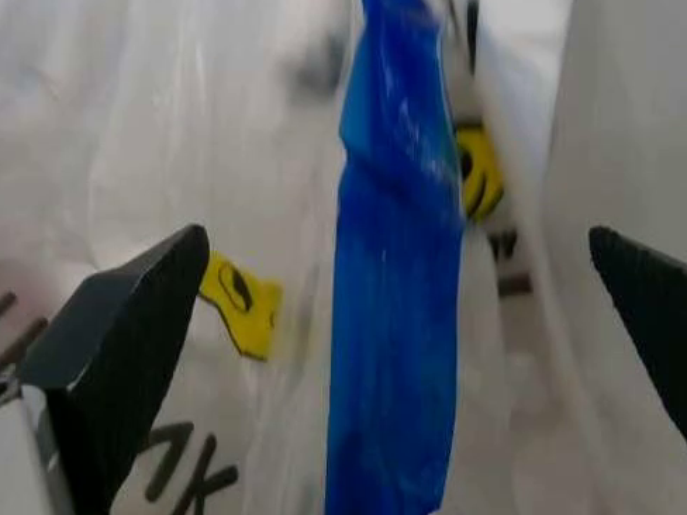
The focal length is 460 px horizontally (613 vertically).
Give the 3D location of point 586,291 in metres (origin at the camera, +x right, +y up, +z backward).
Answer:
(0.170, -0.018, -0.319)

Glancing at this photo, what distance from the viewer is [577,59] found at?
26.3cm

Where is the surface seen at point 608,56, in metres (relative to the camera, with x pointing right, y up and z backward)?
(0.152, 0.086, -0.255)

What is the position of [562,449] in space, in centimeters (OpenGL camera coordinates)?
(18.2, -11.9, -38.2)

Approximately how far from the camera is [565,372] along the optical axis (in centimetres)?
34.9

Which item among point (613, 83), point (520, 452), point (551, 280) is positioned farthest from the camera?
point (520, 452)

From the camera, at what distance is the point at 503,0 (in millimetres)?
198

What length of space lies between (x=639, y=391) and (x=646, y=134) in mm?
148

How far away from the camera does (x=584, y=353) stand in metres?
0.337

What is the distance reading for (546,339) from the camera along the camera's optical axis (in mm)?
343

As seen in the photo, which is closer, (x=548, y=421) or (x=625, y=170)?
(x=625, y=170)

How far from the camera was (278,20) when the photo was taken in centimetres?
35.3

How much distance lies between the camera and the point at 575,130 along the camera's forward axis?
28.0cm

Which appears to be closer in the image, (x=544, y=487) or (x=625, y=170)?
(x=625, y=170)

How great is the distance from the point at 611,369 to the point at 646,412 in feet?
0.117

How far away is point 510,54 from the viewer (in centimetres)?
19.9

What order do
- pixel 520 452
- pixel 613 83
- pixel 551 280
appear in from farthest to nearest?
pixel 520 452 > pixel 551 280 > pixel 613 83

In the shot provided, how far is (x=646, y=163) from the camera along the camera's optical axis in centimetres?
26.8

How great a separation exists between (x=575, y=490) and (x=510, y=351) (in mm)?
119

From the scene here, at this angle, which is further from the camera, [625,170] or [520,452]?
[520,452]

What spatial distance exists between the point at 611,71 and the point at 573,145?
1.57 inches

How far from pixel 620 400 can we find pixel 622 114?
0.546ft

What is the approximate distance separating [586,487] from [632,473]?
0.040 m
